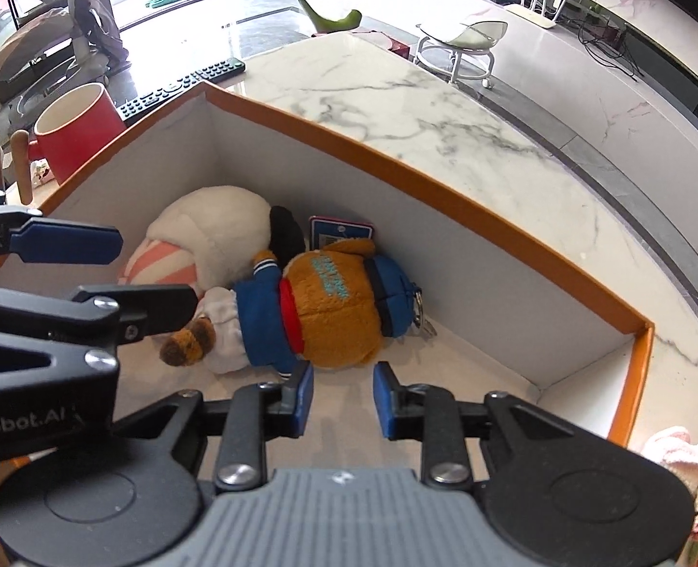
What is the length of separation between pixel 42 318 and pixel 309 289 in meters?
0.140

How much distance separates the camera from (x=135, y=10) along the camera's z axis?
5.621ft

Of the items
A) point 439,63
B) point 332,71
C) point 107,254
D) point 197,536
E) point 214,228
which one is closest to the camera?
point 197,536

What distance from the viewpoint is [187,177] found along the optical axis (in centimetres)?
23.2

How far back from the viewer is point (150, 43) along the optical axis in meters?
1.401

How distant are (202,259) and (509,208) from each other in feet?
0.864

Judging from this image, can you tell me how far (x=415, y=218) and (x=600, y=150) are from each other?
1316mm

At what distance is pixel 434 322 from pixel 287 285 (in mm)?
106

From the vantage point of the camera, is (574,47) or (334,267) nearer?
(334,267)

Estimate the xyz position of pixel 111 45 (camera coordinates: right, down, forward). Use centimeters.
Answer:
(-109.4, -110.7, 112.8)

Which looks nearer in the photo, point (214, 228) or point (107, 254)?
point (107, 254)

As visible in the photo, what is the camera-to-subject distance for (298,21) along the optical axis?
1432mm

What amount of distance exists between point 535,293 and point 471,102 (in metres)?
0.334

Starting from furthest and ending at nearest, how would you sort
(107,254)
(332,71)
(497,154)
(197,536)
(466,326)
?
1. (332,71)
2. (497,154)
3. (466,326)
4. (107,254)
5. (197,536)

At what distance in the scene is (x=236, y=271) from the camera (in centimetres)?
20.2

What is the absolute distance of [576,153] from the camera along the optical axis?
1016 millimetres

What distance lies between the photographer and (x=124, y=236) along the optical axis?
20.9 centimetres

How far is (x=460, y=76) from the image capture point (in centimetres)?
105.9

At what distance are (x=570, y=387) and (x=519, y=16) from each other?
4.553 feet

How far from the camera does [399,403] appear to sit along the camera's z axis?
0.094 meters

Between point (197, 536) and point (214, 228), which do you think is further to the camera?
point (214, 228)

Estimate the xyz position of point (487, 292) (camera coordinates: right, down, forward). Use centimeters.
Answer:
(7.4, 0.5, 18.5)

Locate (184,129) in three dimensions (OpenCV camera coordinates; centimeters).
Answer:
(-10.7, -10.1, 20.4)
